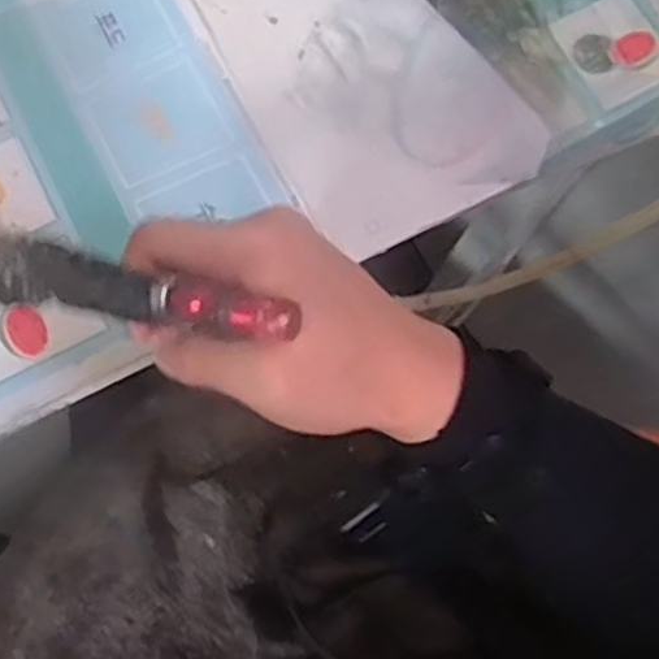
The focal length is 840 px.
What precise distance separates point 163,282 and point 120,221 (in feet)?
0.616

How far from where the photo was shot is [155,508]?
641 mm

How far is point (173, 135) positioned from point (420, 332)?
0.704 feet

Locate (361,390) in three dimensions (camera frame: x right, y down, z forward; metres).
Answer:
(0.012, 0.023, 0.327)

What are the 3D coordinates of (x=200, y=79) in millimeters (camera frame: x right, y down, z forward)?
(-78, -151, 496)

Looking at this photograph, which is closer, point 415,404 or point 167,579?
point 415,404

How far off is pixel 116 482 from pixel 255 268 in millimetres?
379

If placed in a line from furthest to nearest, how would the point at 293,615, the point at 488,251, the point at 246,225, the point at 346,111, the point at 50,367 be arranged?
1. the point at 488,251
2. the point at 293,615
3. the point at 346,111
4. the point at 50,367
5. the point at 246,225

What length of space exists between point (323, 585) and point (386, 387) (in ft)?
1.057

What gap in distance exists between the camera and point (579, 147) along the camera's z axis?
52.2cm

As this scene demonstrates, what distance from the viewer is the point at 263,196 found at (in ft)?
1.580

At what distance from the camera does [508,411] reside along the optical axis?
1.185 ft

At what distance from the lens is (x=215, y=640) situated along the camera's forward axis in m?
0.642

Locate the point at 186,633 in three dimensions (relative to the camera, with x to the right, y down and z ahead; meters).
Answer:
(-0.106, 0.221, 0.642)

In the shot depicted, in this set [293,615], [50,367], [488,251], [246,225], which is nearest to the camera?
[246,225]

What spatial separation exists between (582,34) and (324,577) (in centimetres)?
40.5

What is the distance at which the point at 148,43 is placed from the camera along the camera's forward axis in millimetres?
501

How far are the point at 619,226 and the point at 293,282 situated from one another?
0.733 feet

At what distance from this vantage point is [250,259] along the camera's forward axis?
1.032ft

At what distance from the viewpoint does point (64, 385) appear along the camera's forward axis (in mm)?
452

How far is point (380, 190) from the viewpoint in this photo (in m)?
0.486

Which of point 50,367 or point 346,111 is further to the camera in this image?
point 346,111

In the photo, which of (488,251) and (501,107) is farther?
(488,251)
